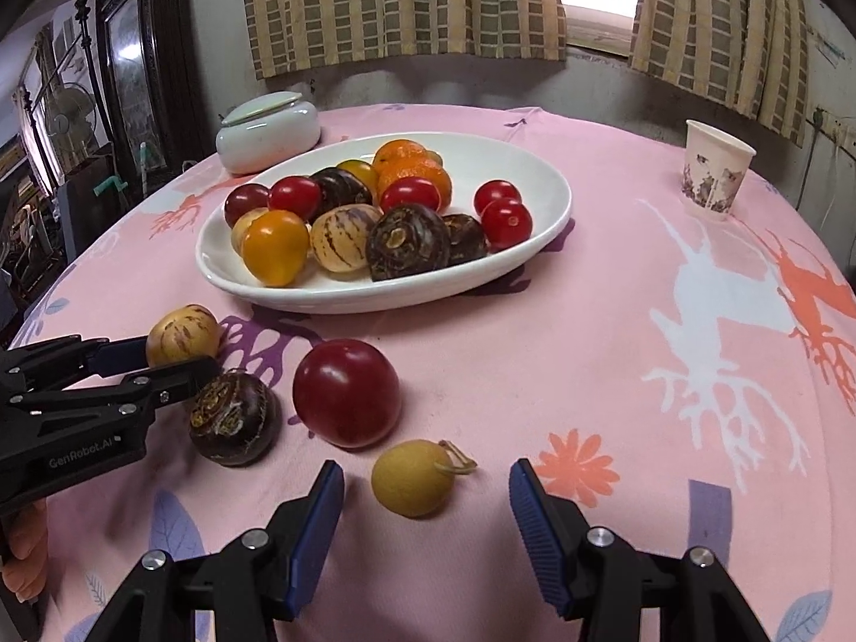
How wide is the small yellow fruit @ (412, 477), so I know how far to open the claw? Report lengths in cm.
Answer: 2.7
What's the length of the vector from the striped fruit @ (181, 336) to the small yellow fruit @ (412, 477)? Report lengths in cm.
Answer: 13.1
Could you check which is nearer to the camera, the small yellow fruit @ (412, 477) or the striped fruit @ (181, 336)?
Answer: small yellow fruit
